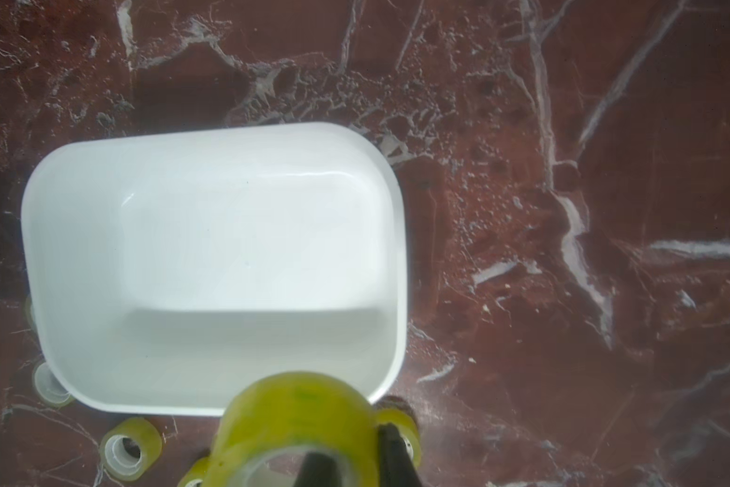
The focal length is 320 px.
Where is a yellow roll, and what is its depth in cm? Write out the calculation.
Location: (122, 464)
Endpoints: (111, 430), (148, 467)
Size in the image = sqrt((148 - 111)^2 + (467 - 430)^2) = 52 px
Physical size: about 4.4 cm
Distance = focal length * physical size / size in the image = 320 * 4.4 / 52 = 27.1 cm
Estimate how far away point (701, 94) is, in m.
0.210
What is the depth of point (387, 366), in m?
0.193
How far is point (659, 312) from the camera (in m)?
0.229
